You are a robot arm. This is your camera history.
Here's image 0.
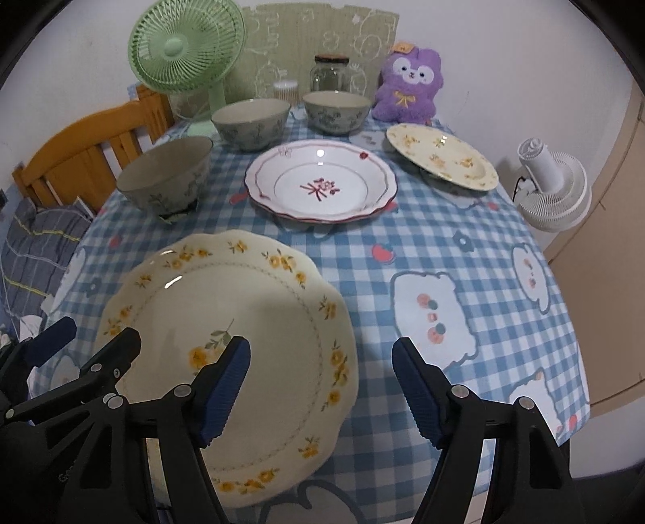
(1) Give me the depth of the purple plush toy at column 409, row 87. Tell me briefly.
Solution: That's 0.376 metres.
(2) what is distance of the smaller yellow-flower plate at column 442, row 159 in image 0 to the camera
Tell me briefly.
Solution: 0.368 metres or so.
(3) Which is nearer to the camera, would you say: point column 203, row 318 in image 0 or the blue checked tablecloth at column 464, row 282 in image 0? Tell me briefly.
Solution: Point column 203, row 318 in image 0, I think.
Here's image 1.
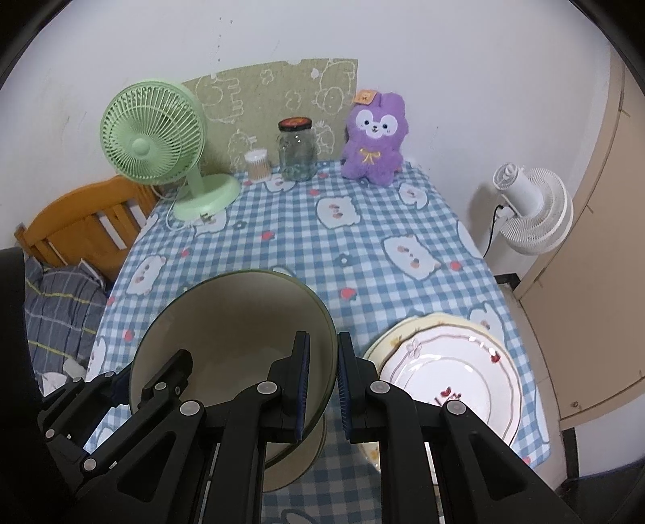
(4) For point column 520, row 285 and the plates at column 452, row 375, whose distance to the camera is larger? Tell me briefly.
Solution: Point column 520, row 285 is deeper.
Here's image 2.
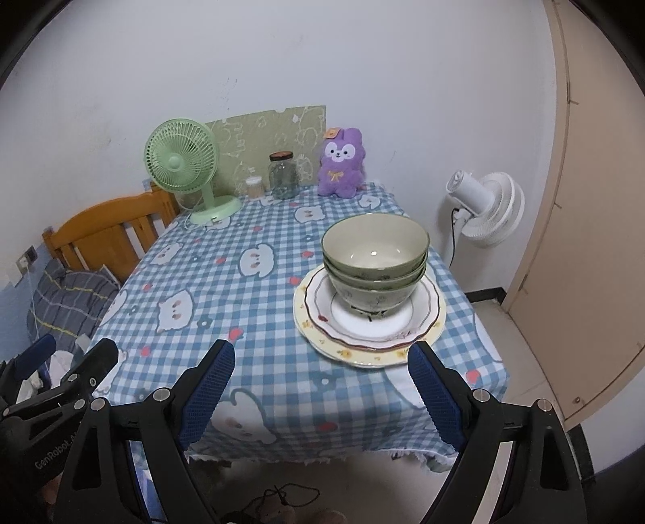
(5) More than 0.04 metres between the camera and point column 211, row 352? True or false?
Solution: True
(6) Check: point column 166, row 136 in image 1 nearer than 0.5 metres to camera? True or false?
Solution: True
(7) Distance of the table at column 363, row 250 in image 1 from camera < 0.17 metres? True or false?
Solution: False
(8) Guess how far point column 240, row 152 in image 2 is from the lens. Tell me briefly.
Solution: Approximately 0.700 metres.
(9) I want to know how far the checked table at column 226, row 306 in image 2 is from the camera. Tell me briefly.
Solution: It's about 0.387 metres away.
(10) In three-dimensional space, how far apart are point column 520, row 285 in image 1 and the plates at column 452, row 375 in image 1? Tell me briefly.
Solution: About 1.305 metres apart.
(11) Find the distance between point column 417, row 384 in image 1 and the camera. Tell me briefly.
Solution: About 0.237 metres from the camera.
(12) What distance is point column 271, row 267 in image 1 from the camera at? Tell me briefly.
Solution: That's 0.385 metres.
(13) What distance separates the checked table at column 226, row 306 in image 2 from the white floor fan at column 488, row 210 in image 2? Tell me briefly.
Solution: About 0.797 metres, straight-line.
